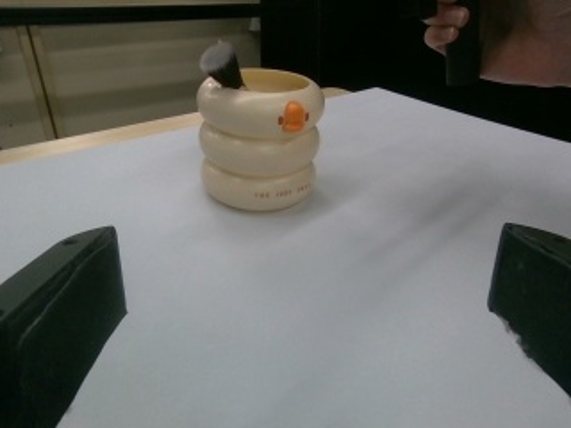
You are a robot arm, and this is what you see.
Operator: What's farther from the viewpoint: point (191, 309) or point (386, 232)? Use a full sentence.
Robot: Out of point (191, 309) and point (386, 232), the one further from the camera is point (386, 232).
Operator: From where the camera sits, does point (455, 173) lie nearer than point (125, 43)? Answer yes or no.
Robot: yes
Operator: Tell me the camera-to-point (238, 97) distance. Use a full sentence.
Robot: From where the picture was taken, point (238, 97) is about 27.6 cm away.
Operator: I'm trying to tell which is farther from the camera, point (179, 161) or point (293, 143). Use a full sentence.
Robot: Of point (179, 161) and point (293, 143), the one sitting further away is point (179, 161).
